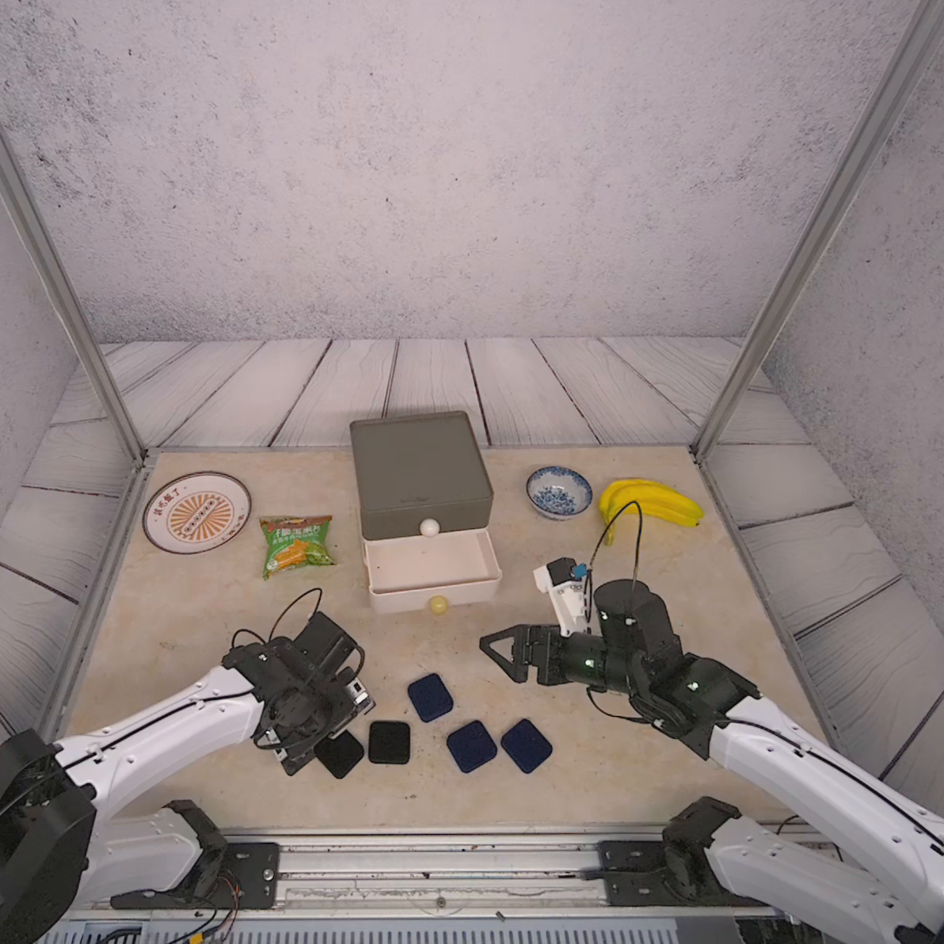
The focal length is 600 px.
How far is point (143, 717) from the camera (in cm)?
50.2
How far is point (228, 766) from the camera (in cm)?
84.2
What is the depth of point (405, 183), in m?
0.882
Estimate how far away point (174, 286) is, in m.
0.999
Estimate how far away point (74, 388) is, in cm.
106.0
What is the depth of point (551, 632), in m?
0.684
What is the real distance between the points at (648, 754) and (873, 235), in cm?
79.2
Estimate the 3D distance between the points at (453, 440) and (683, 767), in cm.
57.5
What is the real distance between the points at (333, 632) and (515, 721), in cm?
35.9
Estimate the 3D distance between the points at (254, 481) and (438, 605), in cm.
48.9
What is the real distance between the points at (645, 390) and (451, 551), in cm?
53.6
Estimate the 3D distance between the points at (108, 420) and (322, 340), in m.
0.457
